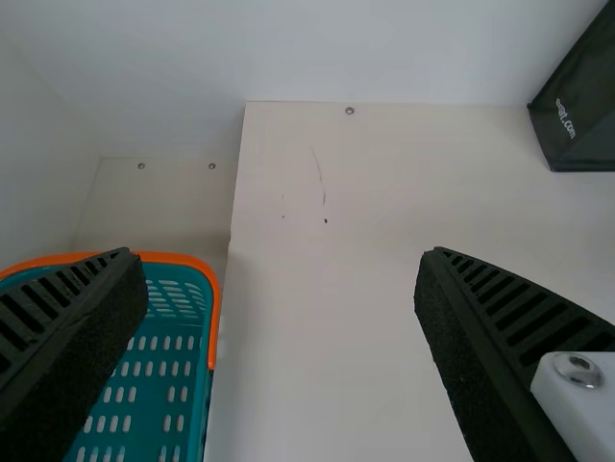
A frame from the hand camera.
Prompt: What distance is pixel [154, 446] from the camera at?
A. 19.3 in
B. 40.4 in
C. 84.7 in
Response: A

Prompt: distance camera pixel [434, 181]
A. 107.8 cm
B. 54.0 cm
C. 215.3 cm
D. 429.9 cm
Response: B

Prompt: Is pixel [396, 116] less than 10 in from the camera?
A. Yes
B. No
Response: B

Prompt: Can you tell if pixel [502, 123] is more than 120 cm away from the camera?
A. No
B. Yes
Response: A

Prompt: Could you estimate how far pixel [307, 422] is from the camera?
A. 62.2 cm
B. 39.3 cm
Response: B

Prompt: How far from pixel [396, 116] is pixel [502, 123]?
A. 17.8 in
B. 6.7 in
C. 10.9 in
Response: B

